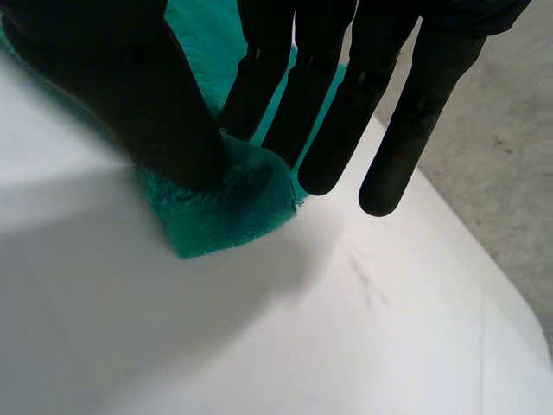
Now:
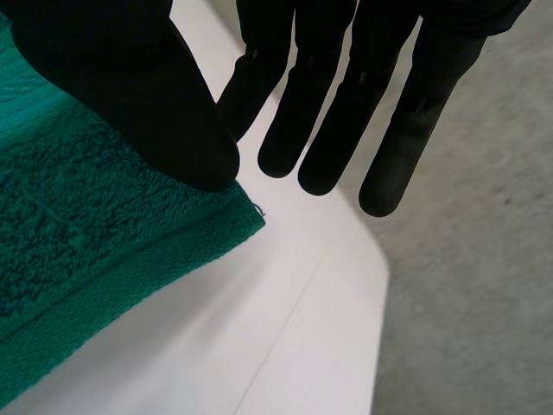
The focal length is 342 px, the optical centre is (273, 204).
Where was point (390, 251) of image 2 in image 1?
[534, 303]
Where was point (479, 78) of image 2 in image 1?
out of view
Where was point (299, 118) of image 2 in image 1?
moved
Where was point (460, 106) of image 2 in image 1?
out of view
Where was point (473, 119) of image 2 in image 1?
out of view
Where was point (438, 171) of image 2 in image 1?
out of view
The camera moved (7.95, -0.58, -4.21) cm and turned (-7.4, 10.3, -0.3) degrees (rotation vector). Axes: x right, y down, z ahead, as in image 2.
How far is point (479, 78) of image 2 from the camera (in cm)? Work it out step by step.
In image 1: out of view, so can't triangulate
Depth ≈ 48.2 cm
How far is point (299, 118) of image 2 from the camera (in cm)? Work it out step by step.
In image 1: it moved, so can't triangulate
Depth ≈ 13.6 cm
